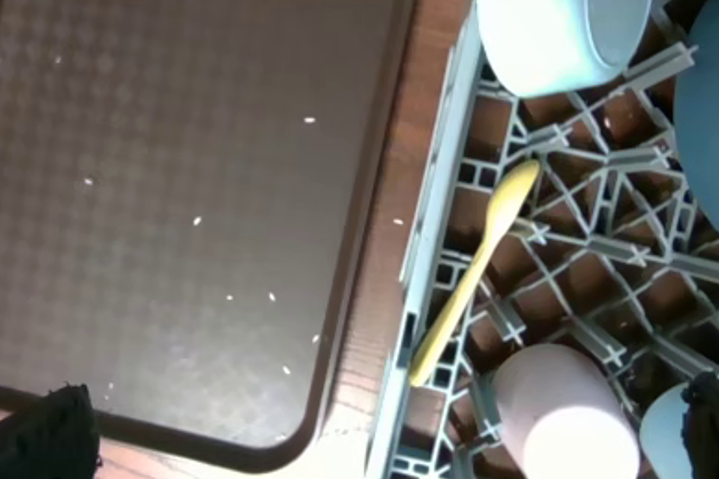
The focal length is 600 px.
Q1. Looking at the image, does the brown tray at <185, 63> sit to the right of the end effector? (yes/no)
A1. No

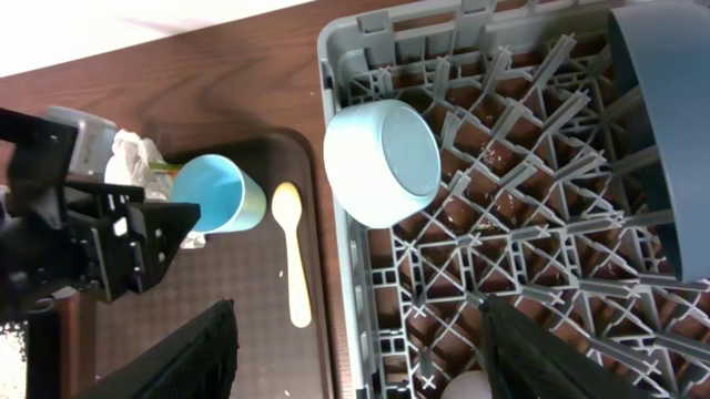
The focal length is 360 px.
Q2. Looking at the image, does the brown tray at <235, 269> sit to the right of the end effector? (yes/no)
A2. No

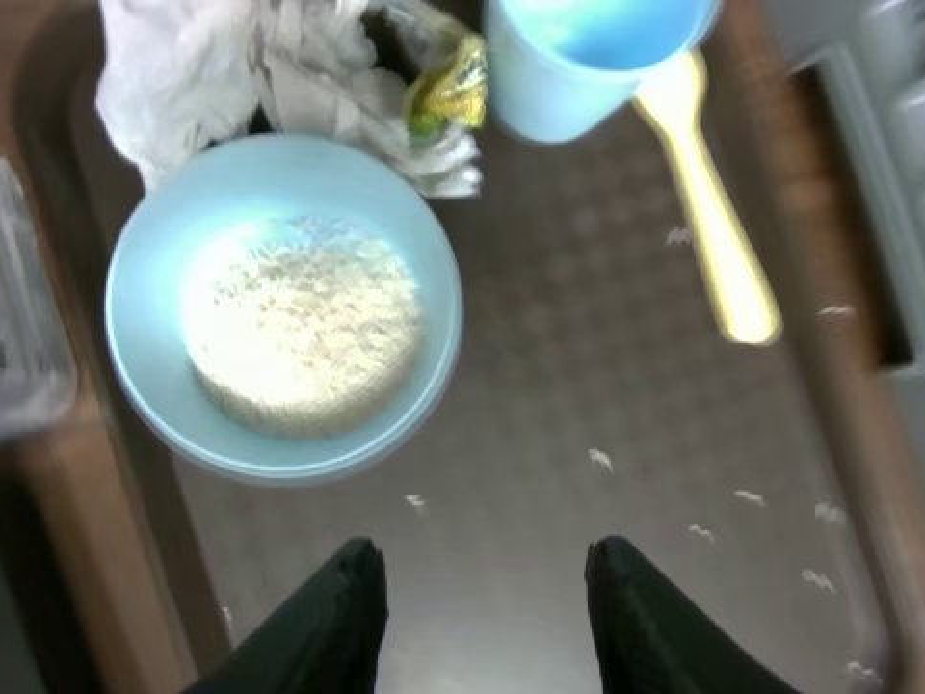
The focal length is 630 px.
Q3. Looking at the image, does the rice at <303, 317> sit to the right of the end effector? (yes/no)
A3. No

